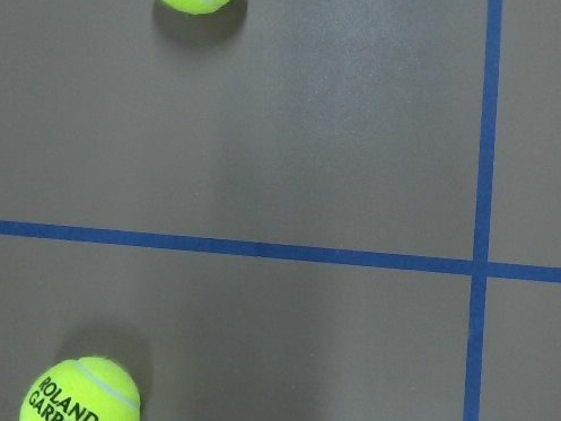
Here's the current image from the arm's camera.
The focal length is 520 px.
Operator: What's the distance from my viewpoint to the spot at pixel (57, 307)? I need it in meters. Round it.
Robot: approximately 0.37 meters
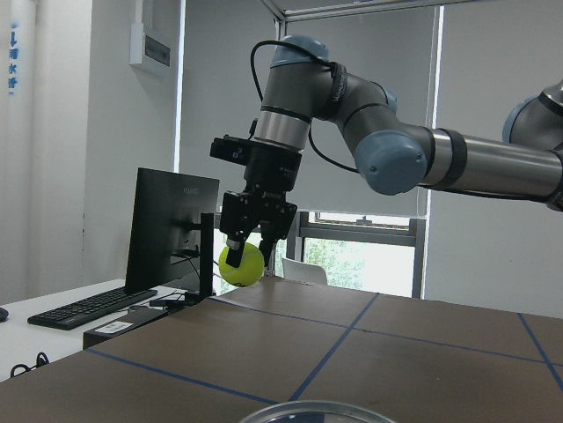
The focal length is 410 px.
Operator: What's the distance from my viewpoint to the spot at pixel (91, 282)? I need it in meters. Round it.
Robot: approximately 2.19 meters
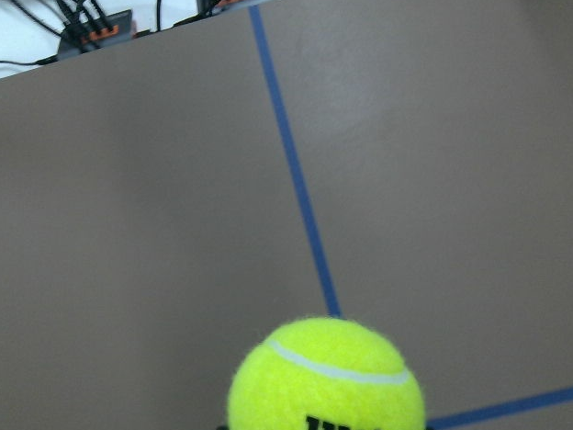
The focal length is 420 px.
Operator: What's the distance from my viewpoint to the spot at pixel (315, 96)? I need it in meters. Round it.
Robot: approximately 0.39 meters
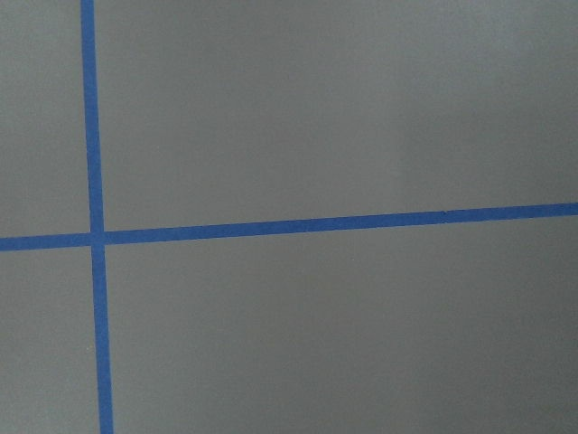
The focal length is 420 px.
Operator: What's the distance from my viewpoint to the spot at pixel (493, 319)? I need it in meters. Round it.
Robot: approximately 0.33 meters
